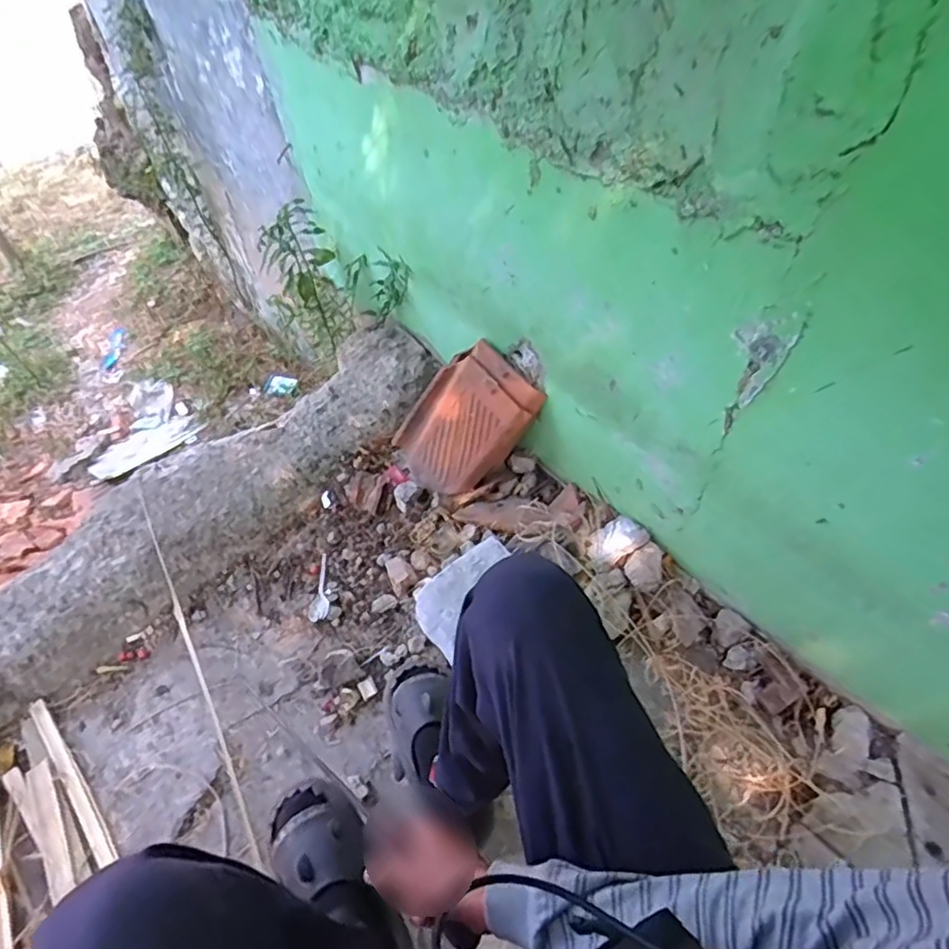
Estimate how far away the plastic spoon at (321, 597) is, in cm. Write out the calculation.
Edges: (326, 556), (310, 622)
Real span across the view: about 12.9 cm
Apparent span = sqrt((326 - 310)^2 + (622 - 556)^2) = 68 px
Focal length: about 620 px
Distance = focal length * real span / apparent span = 620 * 12.9 / 68 = 117.6 cm
